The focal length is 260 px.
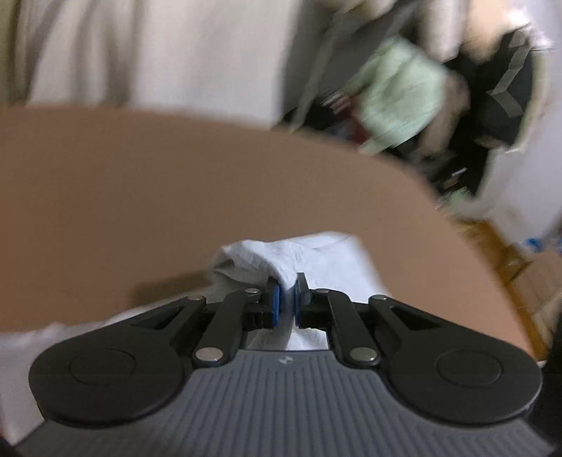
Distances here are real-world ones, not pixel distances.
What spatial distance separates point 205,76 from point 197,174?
44.8cm

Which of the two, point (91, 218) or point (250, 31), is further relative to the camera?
point (250, 31)

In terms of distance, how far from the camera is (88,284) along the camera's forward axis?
198mm

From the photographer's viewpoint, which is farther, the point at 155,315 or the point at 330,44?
the point at 330,44

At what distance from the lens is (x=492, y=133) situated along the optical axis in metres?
0.939

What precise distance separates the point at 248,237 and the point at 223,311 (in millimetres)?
237

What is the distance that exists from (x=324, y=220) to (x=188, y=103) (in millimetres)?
548

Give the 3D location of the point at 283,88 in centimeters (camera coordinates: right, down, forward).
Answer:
(0.7, -52.4, 91.4)

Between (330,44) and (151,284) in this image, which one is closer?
(151,284)

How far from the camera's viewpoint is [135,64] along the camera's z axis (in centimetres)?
51.4

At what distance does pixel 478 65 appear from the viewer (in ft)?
2.955

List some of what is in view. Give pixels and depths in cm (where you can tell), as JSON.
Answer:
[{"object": "brown tabletop", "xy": [175, 196], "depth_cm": 32.7}, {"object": "white garment", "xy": [281, 256]}]

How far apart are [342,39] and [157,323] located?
39.19 inches

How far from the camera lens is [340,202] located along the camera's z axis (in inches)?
18.40

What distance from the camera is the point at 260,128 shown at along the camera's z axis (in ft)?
1.894

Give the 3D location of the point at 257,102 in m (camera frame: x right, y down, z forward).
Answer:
(-0.074, -0.383, 0.755)

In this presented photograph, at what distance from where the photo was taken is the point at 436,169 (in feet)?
4.852

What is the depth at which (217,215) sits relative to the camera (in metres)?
0.331
